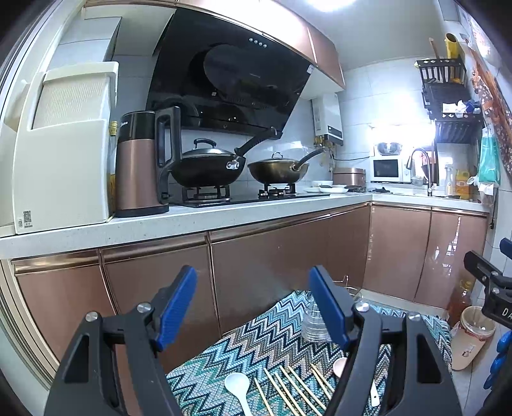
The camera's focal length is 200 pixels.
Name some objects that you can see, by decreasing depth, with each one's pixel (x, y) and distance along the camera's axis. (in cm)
1. white microwave: [388, 168]; 142.7 cm
2. black gas stove: [194, 197]; 75.6 cm
3. black range hood: [223, 76]; 67.5 cm
4. brown electric kettle: [142, 171]; 39.5 cm

